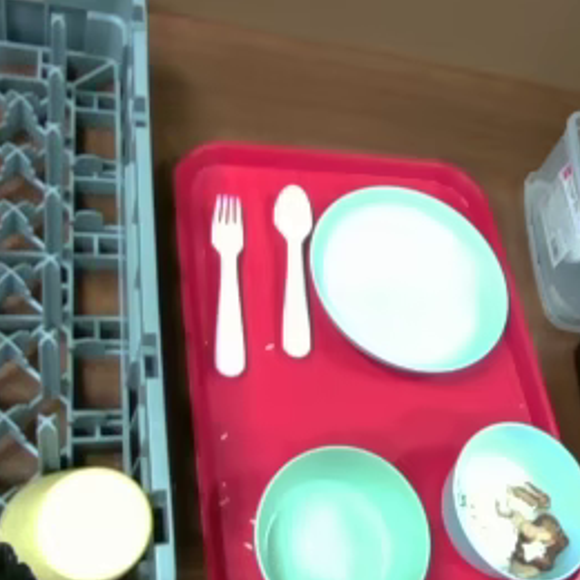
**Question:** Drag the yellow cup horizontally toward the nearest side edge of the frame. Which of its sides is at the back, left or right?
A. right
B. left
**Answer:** A

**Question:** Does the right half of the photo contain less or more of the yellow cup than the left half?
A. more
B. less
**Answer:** B

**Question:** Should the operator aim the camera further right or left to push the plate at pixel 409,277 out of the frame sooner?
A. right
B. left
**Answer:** B

